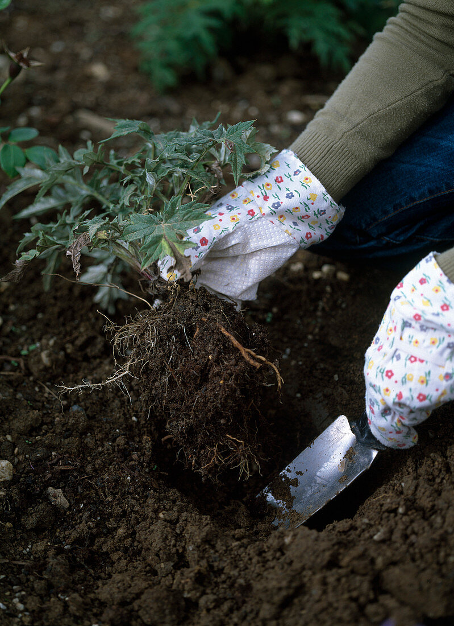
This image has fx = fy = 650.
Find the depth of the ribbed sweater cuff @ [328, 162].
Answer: 75.2 cm.
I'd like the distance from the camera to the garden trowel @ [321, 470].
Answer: 74.6 cm.
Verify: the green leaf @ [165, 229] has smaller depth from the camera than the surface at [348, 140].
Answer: Yes.
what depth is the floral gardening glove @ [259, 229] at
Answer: 74.9 cm.
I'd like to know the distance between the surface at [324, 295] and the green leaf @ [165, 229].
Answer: 34.6 cm.
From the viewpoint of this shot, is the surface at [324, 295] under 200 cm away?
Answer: Yes.
